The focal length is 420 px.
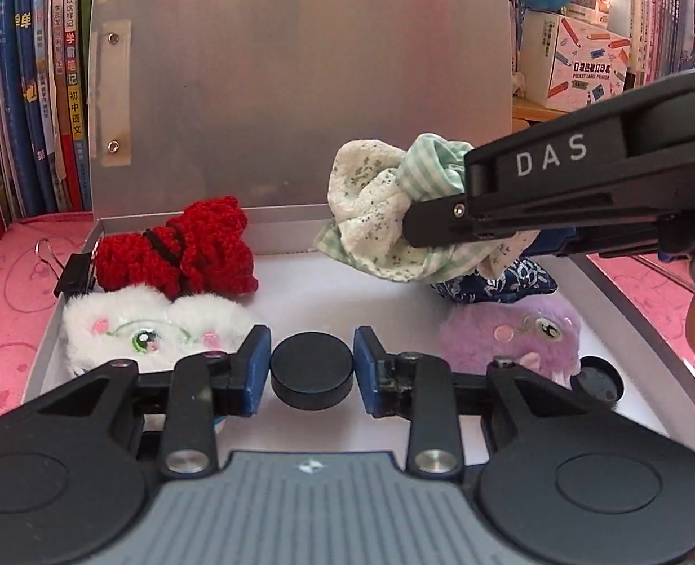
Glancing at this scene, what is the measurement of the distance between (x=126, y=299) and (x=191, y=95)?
0.154m

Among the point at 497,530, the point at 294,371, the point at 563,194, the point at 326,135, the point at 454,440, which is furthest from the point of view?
the point at 326,135

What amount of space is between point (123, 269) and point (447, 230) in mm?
149

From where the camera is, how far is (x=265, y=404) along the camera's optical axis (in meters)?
0.180

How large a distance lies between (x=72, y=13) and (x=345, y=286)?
10.55 inches

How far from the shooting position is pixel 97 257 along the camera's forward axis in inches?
7.26

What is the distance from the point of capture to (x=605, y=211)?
0.100 m

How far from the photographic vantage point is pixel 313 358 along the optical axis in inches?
5.56

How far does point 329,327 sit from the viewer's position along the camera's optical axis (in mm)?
222

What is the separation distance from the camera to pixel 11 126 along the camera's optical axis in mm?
219

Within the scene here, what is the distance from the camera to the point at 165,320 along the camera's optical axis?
15.9 centimetres

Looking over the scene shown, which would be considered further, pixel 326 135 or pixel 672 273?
pixel 672 273

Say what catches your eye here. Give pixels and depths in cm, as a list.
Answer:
- purple plush [517, 340]: 17.7 cm
- box lid [302, 81]: 26.5 cm
- red knitted bow [178, 250]: 20.0 cm
- black round disc [311, 374]: 13.4 cm
- open grey box [618, 301]: 21.8 cm
- black binder clip [74, 273]: 17.9 cm

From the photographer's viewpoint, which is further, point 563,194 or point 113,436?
point 563,194

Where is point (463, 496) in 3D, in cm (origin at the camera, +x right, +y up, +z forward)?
(1.8, -3.3, 5.7)

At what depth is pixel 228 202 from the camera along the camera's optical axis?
0.233m

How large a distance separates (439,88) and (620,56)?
253 millimetres

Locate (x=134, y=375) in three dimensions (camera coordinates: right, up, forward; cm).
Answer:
(-4.9, -2.3, 8.7)
